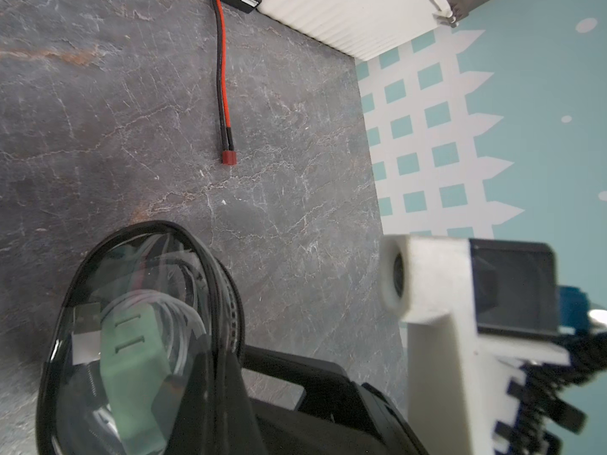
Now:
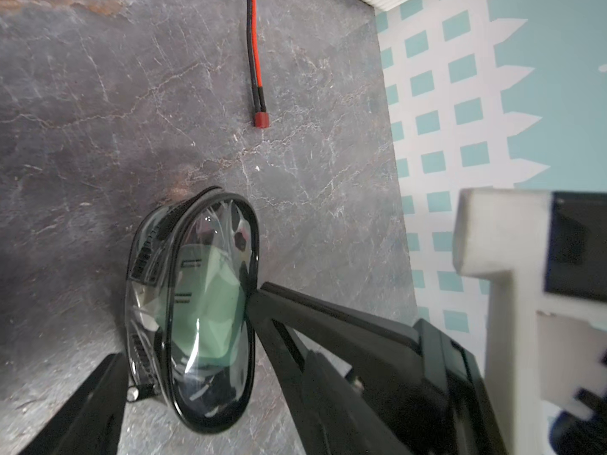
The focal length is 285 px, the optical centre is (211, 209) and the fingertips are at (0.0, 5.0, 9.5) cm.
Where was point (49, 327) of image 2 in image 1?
out of view
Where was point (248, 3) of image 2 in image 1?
[218, 54]
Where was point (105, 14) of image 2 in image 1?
[78, 63]
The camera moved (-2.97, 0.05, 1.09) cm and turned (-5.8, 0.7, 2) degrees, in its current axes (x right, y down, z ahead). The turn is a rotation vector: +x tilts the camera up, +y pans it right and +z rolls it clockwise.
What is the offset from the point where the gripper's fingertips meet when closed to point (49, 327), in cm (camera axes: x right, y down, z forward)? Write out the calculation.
In image 1: out of view, so can't triangulate
Depth by eye ≈ 12.2 cm
Right of the camera ≈ -6.9 cm
Down from the camera ≈ 4.8 cm
Offset = (right, down, depth) − fingertips = (-6.9, 4.8, 12.2) − (0.0, 5.0, 9.5) = (-6.9, -0.2, 2.7) cm
Between the fingers? no
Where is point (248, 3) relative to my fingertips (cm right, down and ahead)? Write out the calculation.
In image 1: (218, 54)
Lens distortion: small
With the camera's turn undone = (218, 54) rotated by (5.8, -0.7, -2) degrees = (209, 14)
Parallax in x = 209 − 248 = -39 px
Pixels from centre = 209 − 211 = -2 px
Depth = (focal length × move right − pixels from centre × move ahead) ÷ parallax = (285 × (-2.97) − (-2) × 1.09) ÷ (-39) = (-846.45 − (-2.18)) ÷ (-39) = -844.27 ÷ (-39) = 21.6 cm
Right of the camera ≈ 2.8 cm
Down from the camera ≈ -14.6 cm
Offset = (right, down, depth) − fingertips = (2.8, -14.6, 21.6) − (0.0, 5.0, 9.5) = (2.8, -19.6, 12.1) cm
Between the fingers? no
